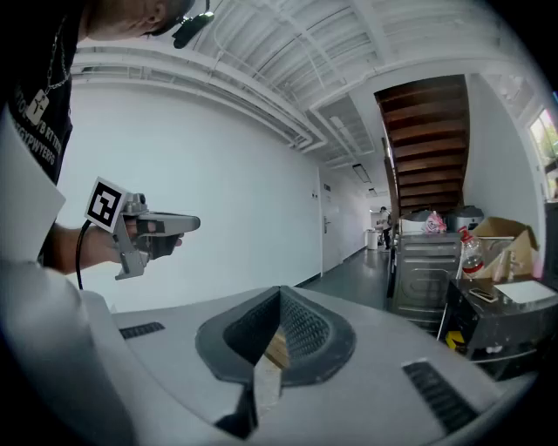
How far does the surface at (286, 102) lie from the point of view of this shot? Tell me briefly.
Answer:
Maybe 1.13 m.
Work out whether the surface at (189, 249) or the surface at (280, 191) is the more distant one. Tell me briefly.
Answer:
The surface at (280, 191) is deeper.
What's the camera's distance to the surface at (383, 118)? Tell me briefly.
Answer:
About 1.15 m.
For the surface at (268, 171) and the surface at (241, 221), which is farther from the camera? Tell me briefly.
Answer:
The surface at (268, 171) is deeper.
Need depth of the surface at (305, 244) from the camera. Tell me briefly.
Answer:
Somewhere near 2.07 m.
